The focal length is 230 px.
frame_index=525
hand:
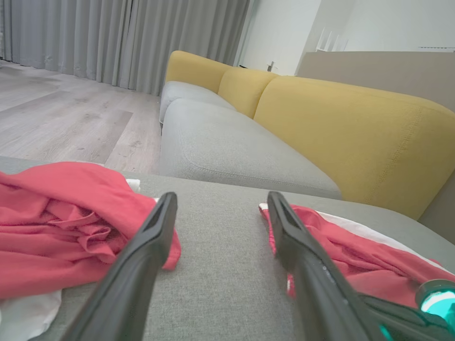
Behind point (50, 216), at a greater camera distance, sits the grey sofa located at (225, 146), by 55.5 cm.
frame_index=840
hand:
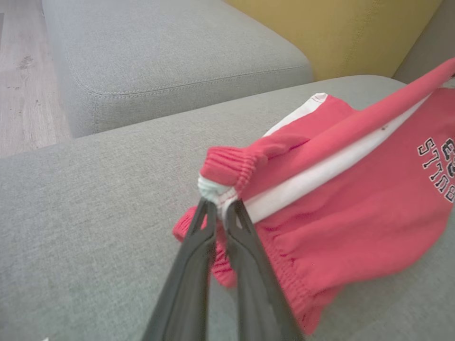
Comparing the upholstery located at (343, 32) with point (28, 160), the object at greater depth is the upholstery located at (343, 32).
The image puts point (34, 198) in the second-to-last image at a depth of 16.9 cm.
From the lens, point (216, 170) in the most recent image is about 8.8 cm away.
